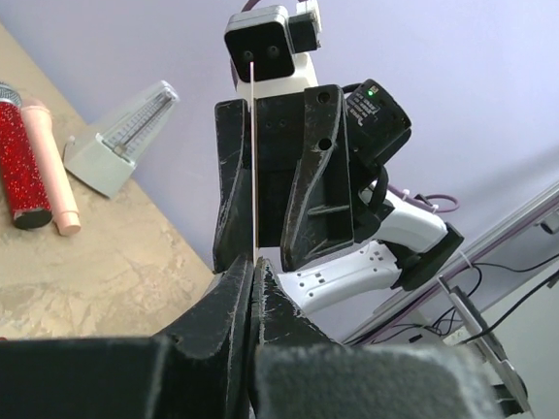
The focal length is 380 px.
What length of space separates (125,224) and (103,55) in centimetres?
36.9

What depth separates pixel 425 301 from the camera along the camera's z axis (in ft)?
2.543

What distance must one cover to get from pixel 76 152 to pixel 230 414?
1.996ft

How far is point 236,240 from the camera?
0.645 ft

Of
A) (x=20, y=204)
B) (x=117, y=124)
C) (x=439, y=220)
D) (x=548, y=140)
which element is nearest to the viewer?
(x=20, y=204)

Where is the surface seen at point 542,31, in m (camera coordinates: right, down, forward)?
(0.480, -0.325, 0.683)

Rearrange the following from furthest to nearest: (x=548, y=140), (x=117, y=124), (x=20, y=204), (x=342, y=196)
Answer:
(x=548, y=140) → (x=117, y=124) → (x=20, y=204) → (x=342, y=196)

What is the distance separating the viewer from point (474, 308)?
25.98 inches

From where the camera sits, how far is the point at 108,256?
1.724 ft

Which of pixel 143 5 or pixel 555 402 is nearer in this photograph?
pixel 143 5

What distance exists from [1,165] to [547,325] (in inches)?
91.15

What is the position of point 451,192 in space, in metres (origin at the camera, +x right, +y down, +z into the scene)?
(0.345, -0.034, 0.759)

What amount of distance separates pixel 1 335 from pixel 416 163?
698 mm

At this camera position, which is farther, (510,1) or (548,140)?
(548,140)

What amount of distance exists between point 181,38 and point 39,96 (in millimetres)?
282

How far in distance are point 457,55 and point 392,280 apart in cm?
45.2

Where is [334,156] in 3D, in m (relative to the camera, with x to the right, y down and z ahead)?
(0.034, -0.033, 0.235)

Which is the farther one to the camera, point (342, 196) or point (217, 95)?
point (217, 95)

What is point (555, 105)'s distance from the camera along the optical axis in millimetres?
709

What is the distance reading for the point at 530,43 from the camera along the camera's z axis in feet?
2.261

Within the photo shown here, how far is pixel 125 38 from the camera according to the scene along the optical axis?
738 mm

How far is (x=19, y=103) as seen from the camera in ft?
1.659

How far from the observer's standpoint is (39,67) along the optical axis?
0.750m
